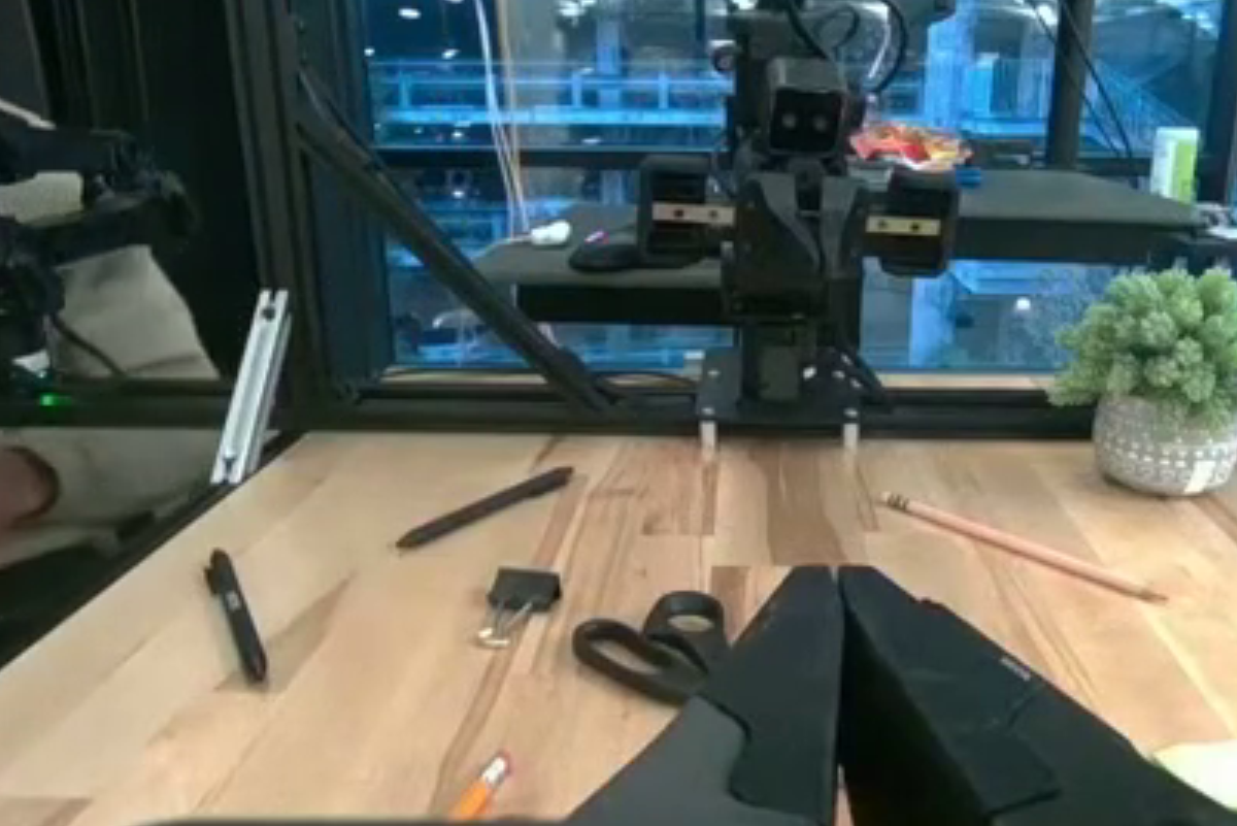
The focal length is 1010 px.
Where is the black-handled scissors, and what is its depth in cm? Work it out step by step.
Pixel: (660, 657)
Opposite edges: (600, 674), (724, 633)
Apparent size = √((724 - 600)² + (674 - 633)²) = 131 px
True size ≈ 6.2 cm
Distance from the camera = focal length × true size / apparent size = 1010 × 6.2 / 131 = 47.8 cm
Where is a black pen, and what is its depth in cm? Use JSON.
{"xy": [221, 573], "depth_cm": 51.8}
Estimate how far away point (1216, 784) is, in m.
0.379
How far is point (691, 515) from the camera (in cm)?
61.7
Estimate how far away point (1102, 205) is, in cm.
106.8
